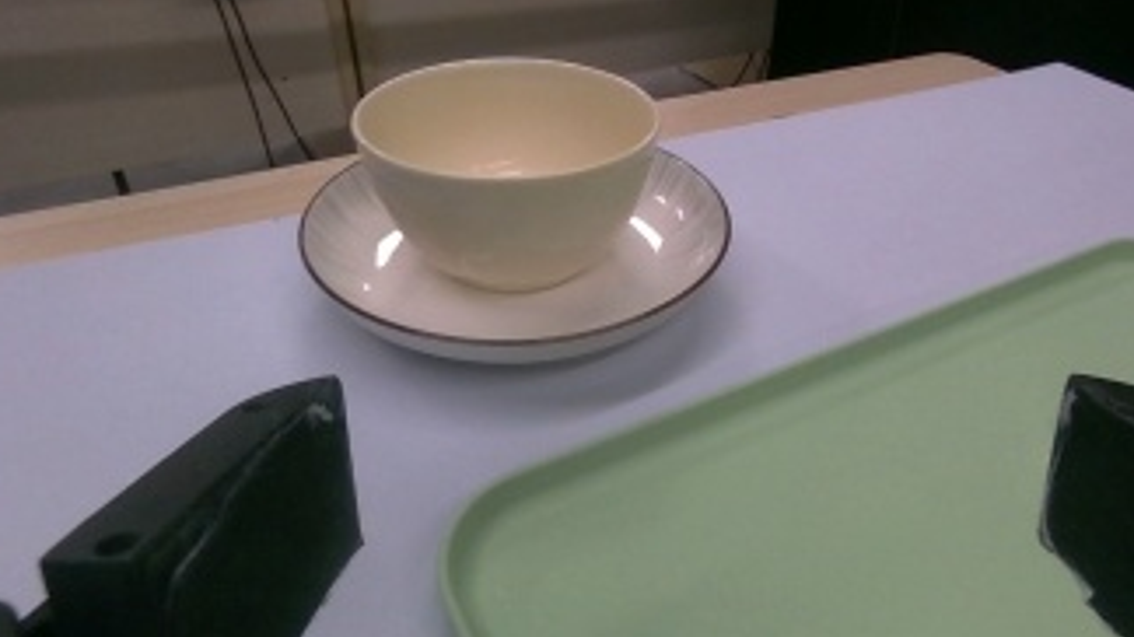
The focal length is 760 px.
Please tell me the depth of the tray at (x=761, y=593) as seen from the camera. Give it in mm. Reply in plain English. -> Its depth is about 222mm.
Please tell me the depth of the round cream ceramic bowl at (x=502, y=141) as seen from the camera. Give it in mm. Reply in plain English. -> Its depth is about 357mm.
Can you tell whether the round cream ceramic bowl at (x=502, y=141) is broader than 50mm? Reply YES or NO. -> YES
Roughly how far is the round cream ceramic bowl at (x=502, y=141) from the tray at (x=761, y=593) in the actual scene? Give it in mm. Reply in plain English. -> My estimate is 238mm.
